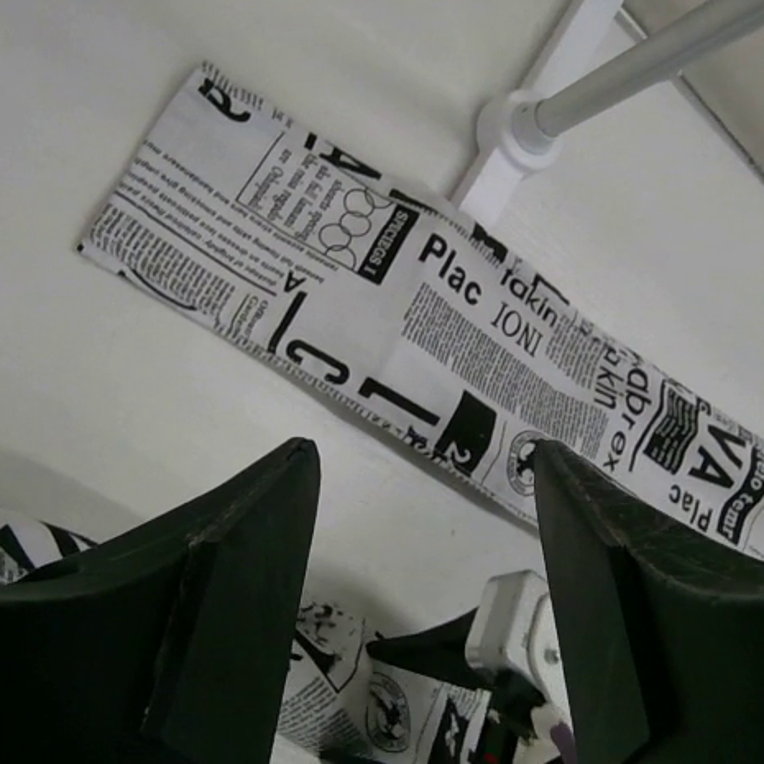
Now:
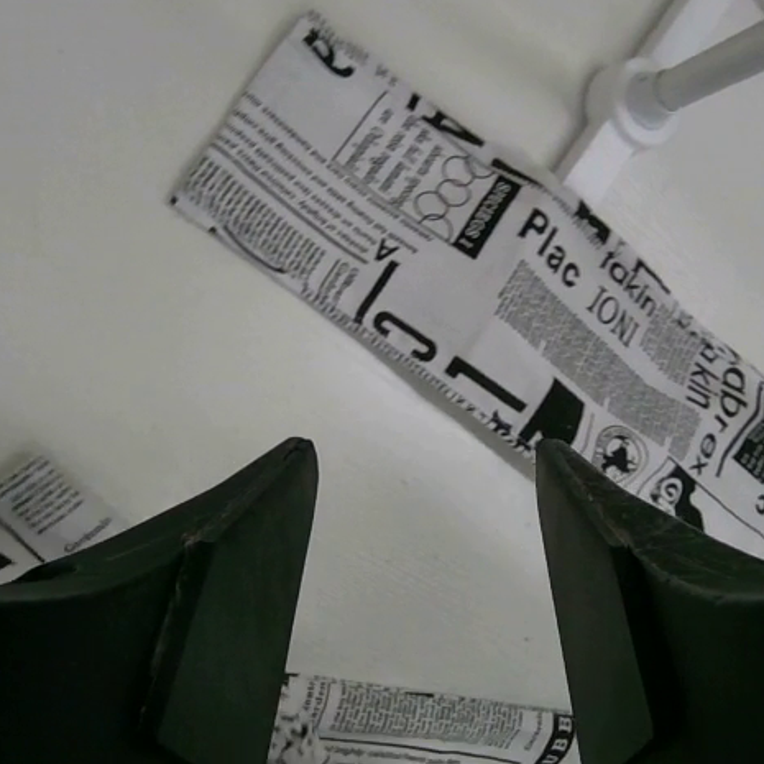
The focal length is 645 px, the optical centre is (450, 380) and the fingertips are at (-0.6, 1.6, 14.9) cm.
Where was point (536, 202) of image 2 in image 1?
[434, 228]
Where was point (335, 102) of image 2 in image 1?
[235, 146]
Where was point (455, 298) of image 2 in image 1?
[364, 322]
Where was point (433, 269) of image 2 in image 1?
[341, 297]
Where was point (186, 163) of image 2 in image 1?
[90, 211]
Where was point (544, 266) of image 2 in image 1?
[446, 287]
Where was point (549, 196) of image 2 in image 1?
[446, 221]
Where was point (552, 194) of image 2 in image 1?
[449, 219]
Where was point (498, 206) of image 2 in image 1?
[398, 233]
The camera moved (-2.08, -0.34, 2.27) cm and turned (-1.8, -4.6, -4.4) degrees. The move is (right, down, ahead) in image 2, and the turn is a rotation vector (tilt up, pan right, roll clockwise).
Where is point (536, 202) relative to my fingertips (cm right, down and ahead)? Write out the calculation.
In image 1: (434, 228)
Lens distortion: small
With the camera's turn undone = (434, 228) rotated by (1.8, 4.6, 4.4) degrees = (498, 207)
Disparity in x = 498 - 536 = -38 px
Pixels from centre = 498 - 450 = 48 px
Depth = (focal length * move right - pixels from centre * move ahead) / disparity = (645 * (-2.08) - 48 * 2.27) / (-38) = (-1341.6 - 108.96) / (-38) = -1450.56 / (-38) = 38.2 cm
Right of the camera = (x - centre x) * depth / focal length = (536 - 450) * 38.2 / 645 = 5.1 cm
Down from the camera = (y - centre y) * depth / focal length = (202 - 380) * 38.2 / 645 = -10.5 cm
Offset = (right, down, depth) - fingertips = (5.1, -10.5, 38.2) - (-0.6, 1.6, 14.9) = (5.7, -12.1, 23.3) cm
Between the fingers? no
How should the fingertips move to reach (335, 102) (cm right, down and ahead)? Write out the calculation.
In image 1: (235, 146)
Lens distortion: small, but the shift is too small to rely on once the turn is undone
Estimated depth ~ 34.9 cm
Right of the camera ~ -6.2 cm
Down from the camera ~ -15.2 cm
Offset = (right, down, depth) - fingertips = (-6.2, -15.2, 34.9) - (-0.6, 1.6, 14.9) = (-5.6, -16.8, 20.0) cm
Between the fingers? no
